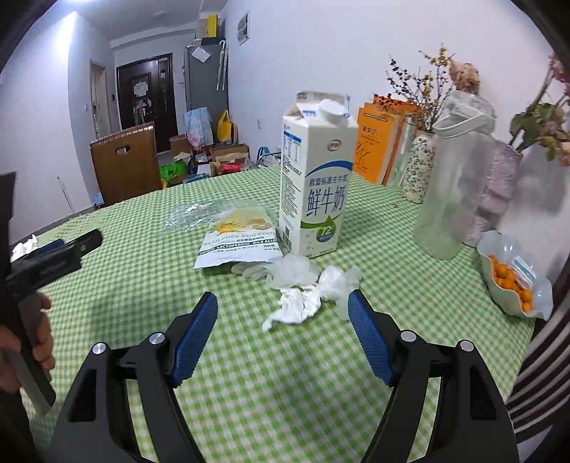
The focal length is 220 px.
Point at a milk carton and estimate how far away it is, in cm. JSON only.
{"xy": [315, 175], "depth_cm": 24.5}
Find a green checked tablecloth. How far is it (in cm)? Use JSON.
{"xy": [249, 374], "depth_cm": 19.3}
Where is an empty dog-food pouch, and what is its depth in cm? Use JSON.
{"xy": [238, 243], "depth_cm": 31.6}
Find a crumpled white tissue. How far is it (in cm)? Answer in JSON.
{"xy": [298, 306], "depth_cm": 24.6}
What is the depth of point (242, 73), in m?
1.725
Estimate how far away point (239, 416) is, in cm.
15.3
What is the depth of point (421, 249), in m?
0.350
